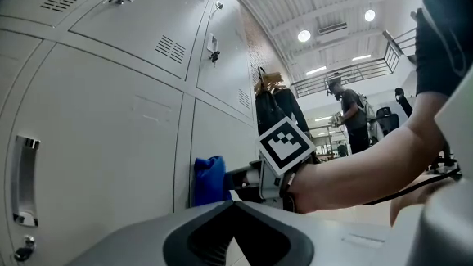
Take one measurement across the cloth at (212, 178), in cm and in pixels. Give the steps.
Physical span ≈ 5.6 cm
Opposite edges: (194, 182), (225, 176)
Span in the image = √((225 - 194)² + (182 - 176)²) = 32 px
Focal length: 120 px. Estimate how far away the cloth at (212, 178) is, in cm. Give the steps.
Distance = focal length × physical span / span in the image = 120 × 5.6 / 32 = 21.0 cm
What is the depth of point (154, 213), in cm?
15.7
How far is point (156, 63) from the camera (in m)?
0.195
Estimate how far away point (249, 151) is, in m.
0.400
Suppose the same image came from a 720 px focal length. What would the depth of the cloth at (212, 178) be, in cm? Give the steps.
Distance = focal length × physical span / span in the image = 720 × 5.6 / 32 = 126.0 cm
